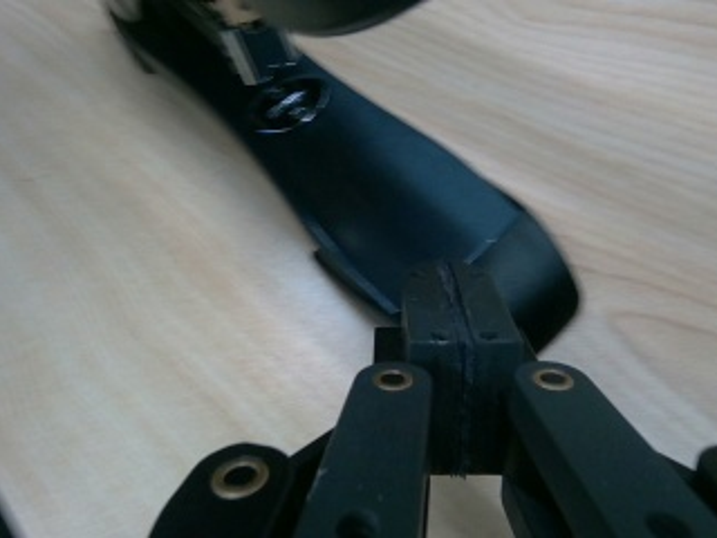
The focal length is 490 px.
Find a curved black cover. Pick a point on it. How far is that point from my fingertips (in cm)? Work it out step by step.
Where the fingertips would meet: at (438, 297), depth ≈ 11.2 cm
Curved black cover: at (395, 207), depth ≈ 13.0 cm
Ahead = object depth - fingertip depth = 13.0 - 11.2 = 1.8 cm
Right of the fingertips ≈ -1.0 cm
Down from the fingertips ≈ -2.3 cm
Straight-line distance = √(ahead² + right² + down²) = √(1.8² + (-1.0)² + (-2.3)²) = 3.1 cm
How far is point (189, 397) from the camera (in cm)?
13.0
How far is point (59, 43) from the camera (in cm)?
22.9
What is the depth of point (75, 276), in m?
0.157
